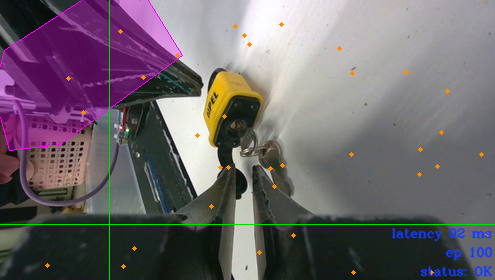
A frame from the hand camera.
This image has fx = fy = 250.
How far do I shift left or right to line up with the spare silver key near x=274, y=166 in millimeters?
20 millimetres to the right
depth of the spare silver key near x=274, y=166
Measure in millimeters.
166 millimetres
